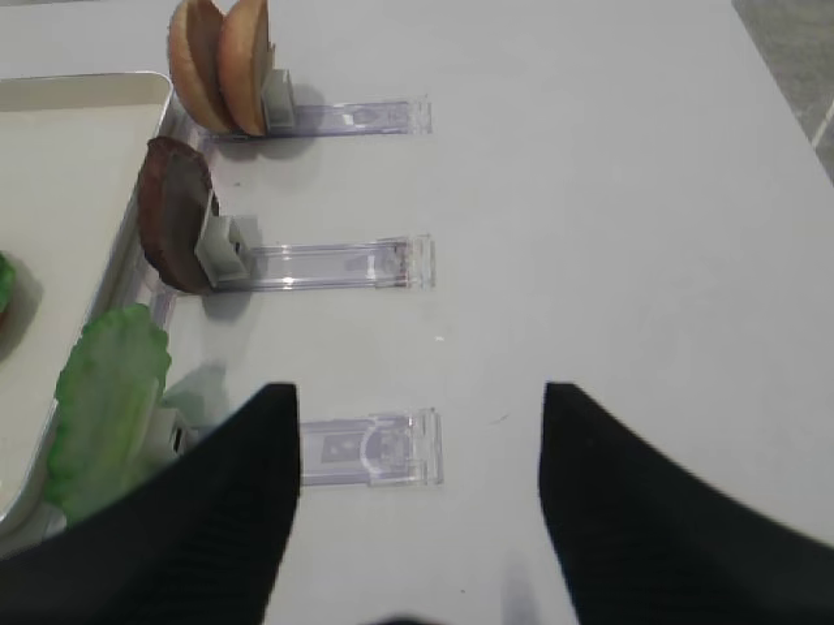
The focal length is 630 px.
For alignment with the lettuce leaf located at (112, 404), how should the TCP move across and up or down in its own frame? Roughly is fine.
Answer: 13 centimetres to the left and 8 centimetres down
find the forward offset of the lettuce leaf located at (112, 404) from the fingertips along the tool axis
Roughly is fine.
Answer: 14 centimetres
